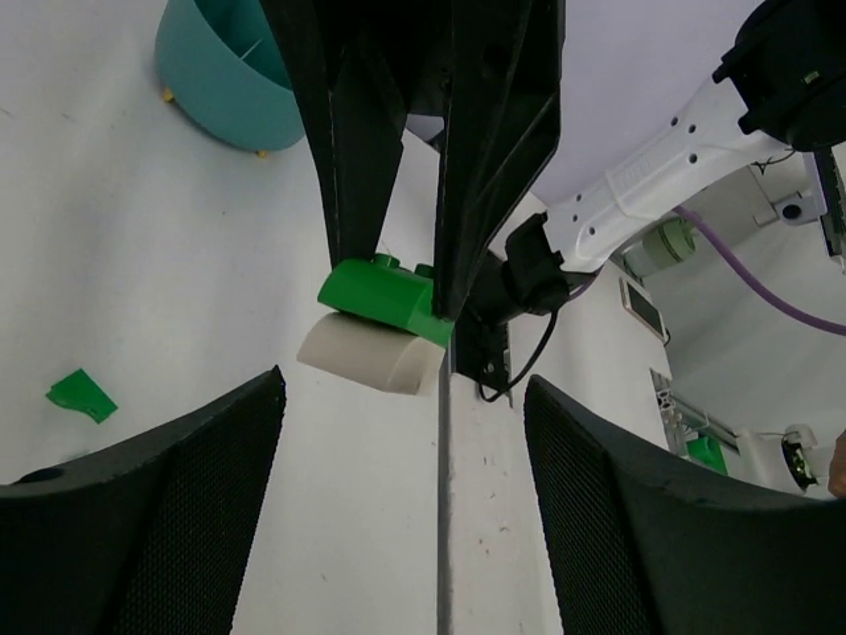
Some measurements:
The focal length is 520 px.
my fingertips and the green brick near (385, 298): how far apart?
About 2.5 centimetres

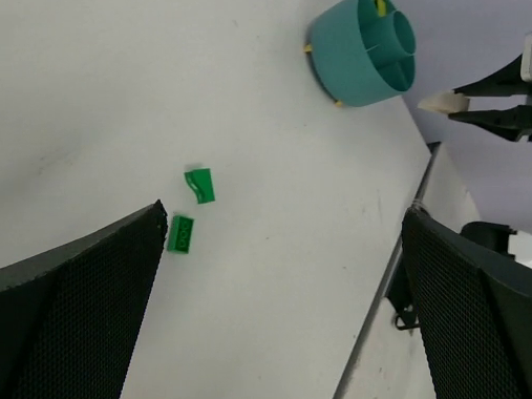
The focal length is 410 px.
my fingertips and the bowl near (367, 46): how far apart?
About 43.6 centimetres

